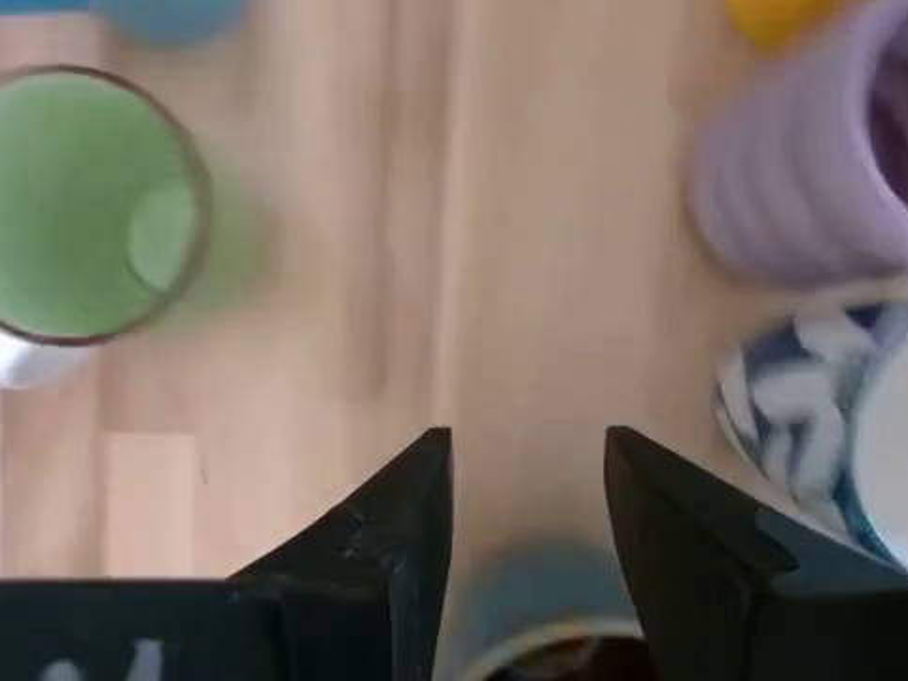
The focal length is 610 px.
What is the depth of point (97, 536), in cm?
30.5
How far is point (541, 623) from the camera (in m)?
0.273
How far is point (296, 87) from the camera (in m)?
0.295
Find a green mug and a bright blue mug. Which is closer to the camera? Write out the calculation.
Green mug: pixel (69, 201), depth ≈ 24.0 cm
Bright blue mug: pixel (182, 29), depth ≈ 28.2 cm
Comparison: 24.0 < 28.2
Closer: green mug
